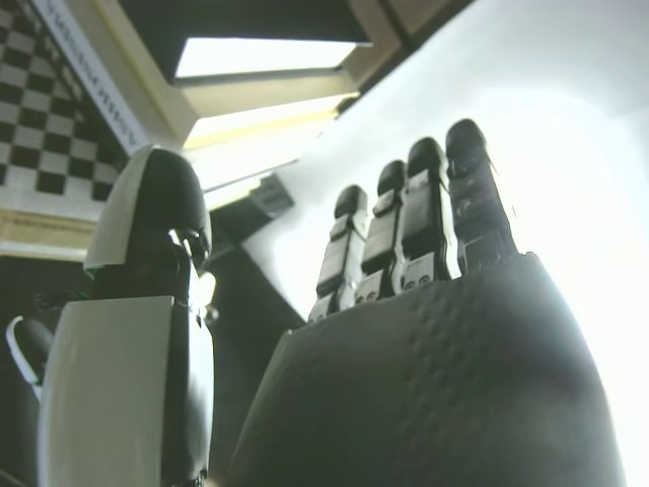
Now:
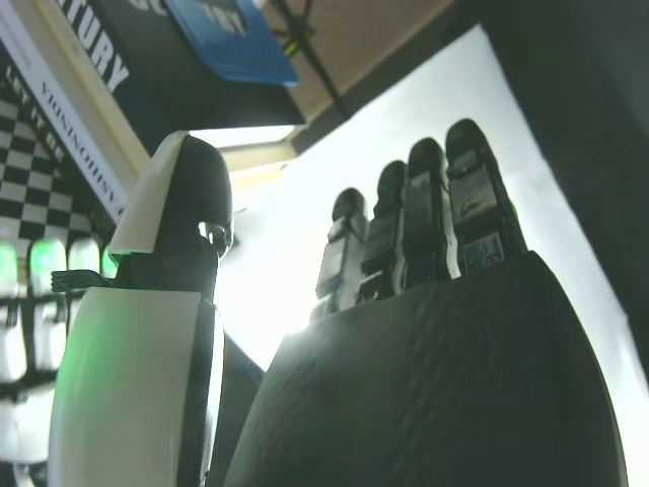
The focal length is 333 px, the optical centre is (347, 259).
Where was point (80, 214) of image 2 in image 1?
[106, 164]
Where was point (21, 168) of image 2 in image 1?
[38, 111]
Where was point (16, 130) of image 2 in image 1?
[33, 66]
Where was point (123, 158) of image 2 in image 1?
[140, 89]
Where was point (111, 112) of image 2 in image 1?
[122, 28]
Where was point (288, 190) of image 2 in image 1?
[346, 141]
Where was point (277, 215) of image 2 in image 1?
[333, 171]
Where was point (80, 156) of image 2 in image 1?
[94, 90]
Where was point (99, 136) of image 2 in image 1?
[112, 61]
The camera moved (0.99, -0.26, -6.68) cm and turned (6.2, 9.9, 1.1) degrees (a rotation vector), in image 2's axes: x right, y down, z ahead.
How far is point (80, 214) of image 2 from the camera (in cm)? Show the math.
Match in image 1: (106, 164)
Lens distortion: small
Corrected for the turn = (106, 164) rotated by (-6.2, -9.9, -1.1) degrees = (11, 196)
Disparity in x = 11 - 80 = -69 px
Pixels from centre = 11 - 347 = -336 px
Depth = (focal length × move right - pixels from centre × move ahead) / disparity = (333 × 0.99 - (-336) × (-6.68)) / (-69) = (329.67 - 2244.48) / (-69) = -1914.81 / (-69) = 27.8 cm
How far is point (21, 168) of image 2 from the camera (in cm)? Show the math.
Match in image 1: (38, 111)
Lens distortion: too large to triangulate
Depth ≈ 26.3 cm
